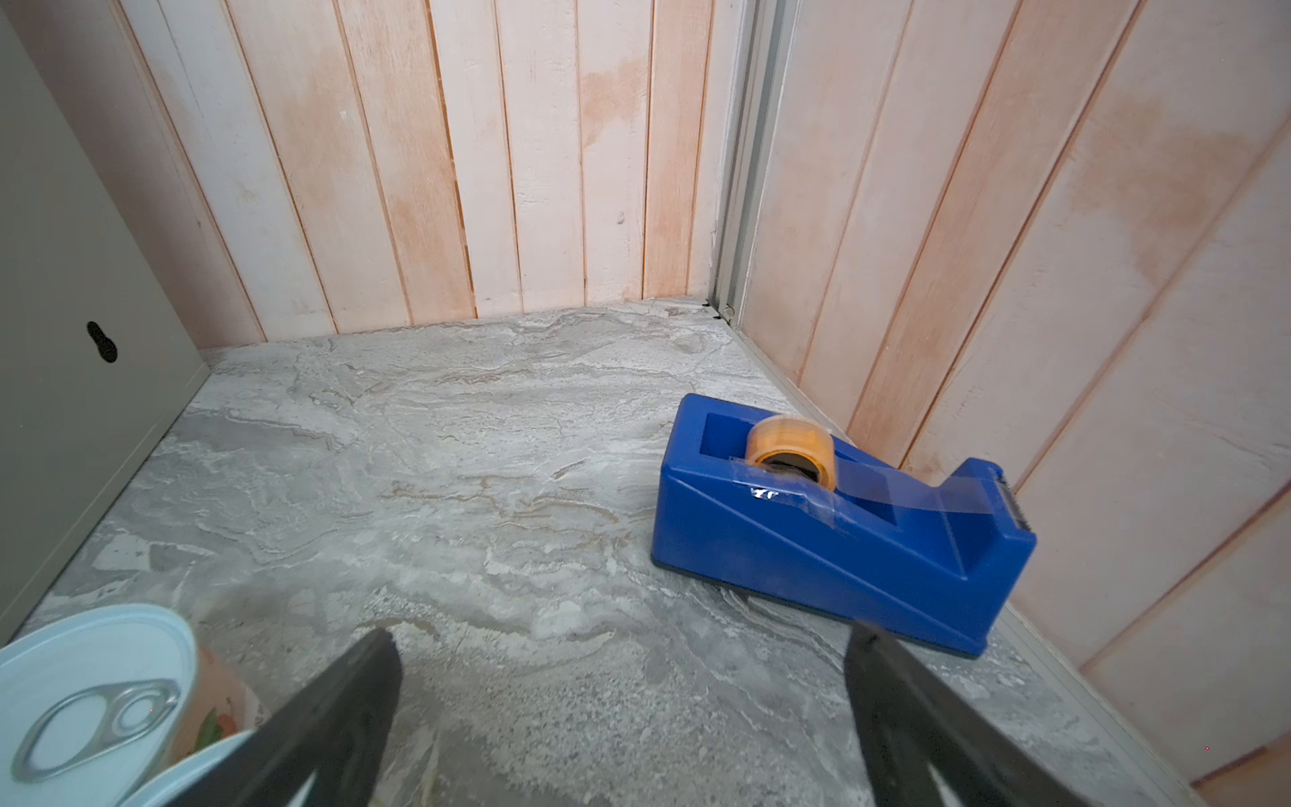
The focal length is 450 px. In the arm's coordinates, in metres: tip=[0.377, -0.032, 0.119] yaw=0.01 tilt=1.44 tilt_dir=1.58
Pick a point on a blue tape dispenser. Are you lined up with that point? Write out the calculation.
Blue tape dispenser: at (838, 532)
Spot straight below the gripper: below the picture
Offset right in the picture ≈ 0.096 m
Offset up in the picture ≈ 0.075 m
Picture right, in the arm's axes = (cos(yaw), sin(yaw)) = (cos(0.01), sin(0.01)) = (1.000, 0.010)
Picture up, in the arm's axes = (-sin(yaw), cos(yaw)) = (-0.010, 1.000)
Move = offset right × picture right + offset up × picture up = 0.096 × (1.000, 0.010) + 0.075 × (-0.010, 1.000) = (0.095, 0.076) m
Goal = tip + move = (0.377, -0.032) + (0.095, 0.076) = (0.472, 0.044) m
Length of the move = √(0.095² + 0.076²) = 0.122 m
Lined up (within 0.02 m)? 0.122 ≥ 0.02, so no
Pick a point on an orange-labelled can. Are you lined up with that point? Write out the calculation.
Orange-labelled can: at (90, 690)
Spot straight below the gripper: below the picture
Offset right in the picture ≈ -0.152 m
Offset up in the picture ≈ 0.016 m
Picture right, in the arm's axes = (cos(yaw), sin(yaw)) = (cos(0.01), sin(0.01)) = (1.000, 0.010)
Picture up, in the arm's axes = (-sin(yaw), cos(yaw)) = (-0.010, 1.000)
Move = offset right × picture right + offset up × picture up = -0.152 × (1.000, 0.010) + 0.016 × (-0.010, 1.000) = (-0.152, 0.014) m
Goal = tip + move = (0.377, -0.032) + (-0.152, 0.014) = (0.225, -0.018) m
Length of the move = √((-0.152)² + 0.014²) = 0.153 m
Lined up (within 0.02 m)? 0.153 ≥ 0.02, so no
